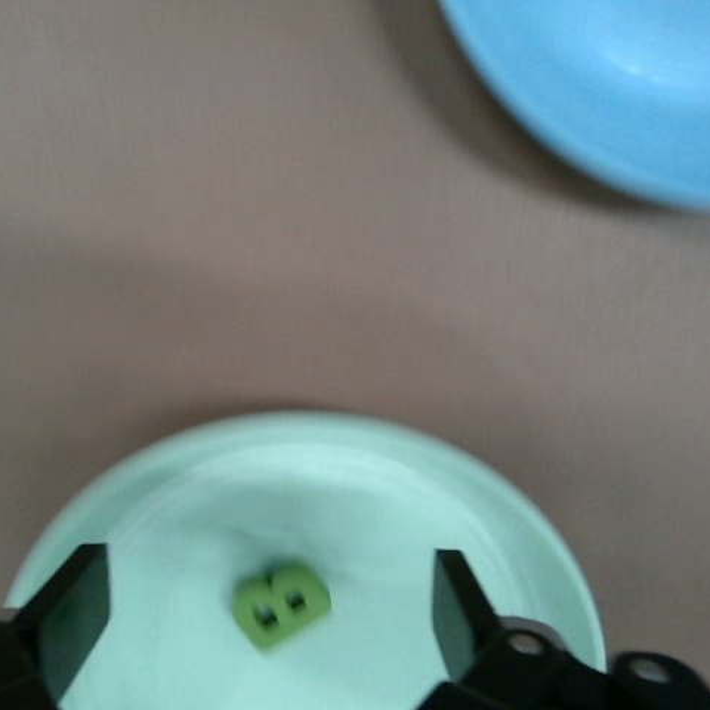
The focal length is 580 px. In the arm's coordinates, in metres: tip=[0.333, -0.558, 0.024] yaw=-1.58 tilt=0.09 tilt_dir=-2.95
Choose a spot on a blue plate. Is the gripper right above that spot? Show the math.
Blue plate: pixel (650, 92)
Going straight down, the gripper lands at: (276, 525)
Error right in the picture ≈ 0.118 m
Error up in the picture ≈ 0.139 m
Picture right, in the arm's axes = (cos(yaw), sin(yaw)) = (cos(-1.58), sin(-1.58)) = (-0.009, -1.000)
Picture up, in the arm's axes = (-sin(yaw), cos(yaw)) = (1.000, -0.009)
Move = error right × picture right + error up × picture up = 0.118 × (-0.009, -1.000) + 0.139 × (1.000, -0.009) = (0.138, -0.119) m
Goal = tip + move = (0.333, -0.558) + (0.138, -0.119) = (0.471, -0.677) m
Distance to move = √(0.138² + (-0.119)²) = 0.182 m
Lined up (within 0.02 m)? 0.182 ≥ 0.02, so no
